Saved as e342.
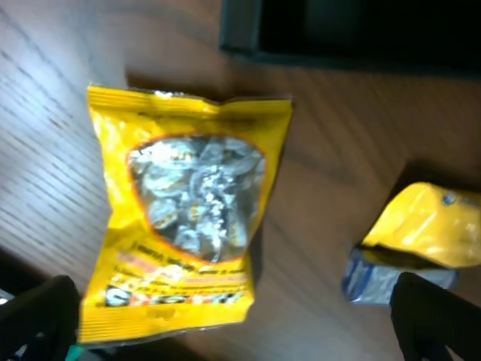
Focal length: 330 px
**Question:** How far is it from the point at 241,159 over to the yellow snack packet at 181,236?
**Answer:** 5.7 centimetres

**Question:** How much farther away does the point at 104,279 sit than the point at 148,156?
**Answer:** 2.6 centimetres

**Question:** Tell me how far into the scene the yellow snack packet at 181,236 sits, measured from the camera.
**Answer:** 18.8 centimetres

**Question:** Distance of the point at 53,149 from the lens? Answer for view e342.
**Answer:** 18.9 centimetres

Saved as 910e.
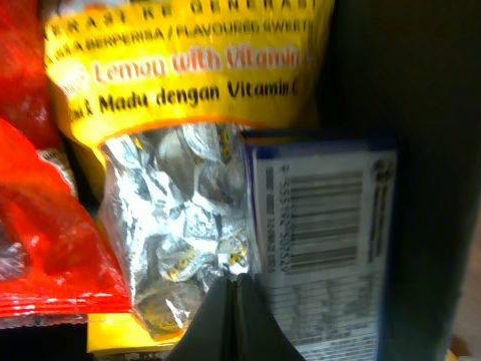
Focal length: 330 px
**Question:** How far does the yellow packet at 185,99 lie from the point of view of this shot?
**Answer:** 8.9 centimetres

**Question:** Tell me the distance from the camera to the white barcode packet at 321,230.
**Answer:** 7.8 centimetres

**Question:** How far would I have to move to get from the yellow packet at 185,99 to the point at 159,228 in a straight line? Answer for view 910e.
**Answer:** 4.3 centimetres

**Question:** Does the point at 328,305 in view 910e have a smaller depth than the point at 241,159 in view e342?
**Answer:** yes

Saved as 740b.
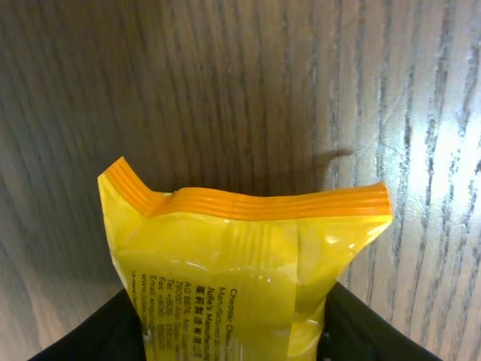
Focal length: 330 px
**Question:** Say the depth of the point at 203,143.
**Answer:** 8.3 centimetres

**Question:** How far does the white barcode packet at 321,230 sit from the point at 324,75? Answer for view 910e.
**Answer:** 5.6 centimetres

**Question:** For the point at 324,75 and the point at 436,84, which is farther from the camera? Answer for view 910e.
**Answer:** the point at 324,75

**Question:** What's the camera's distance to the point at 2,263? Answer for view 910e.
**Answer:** 9.3 centimetres

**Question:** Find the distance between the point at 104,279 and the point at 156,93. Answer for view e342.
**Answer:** 11.5 centimetres

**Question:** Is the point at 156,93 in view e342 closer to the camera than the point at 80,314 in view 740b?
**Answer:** no

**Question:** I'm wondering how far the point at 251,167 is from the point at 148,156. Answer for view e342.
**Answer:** 5.6 centimetres

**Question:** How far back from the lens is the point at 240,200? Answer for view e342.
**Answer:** 18.6 centimetres

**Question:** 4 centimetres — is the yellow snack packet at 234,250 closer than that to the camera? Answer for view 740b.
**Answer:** no

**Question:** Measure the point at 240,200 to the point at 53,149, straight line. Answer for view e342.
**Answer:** 11.5 centimetres

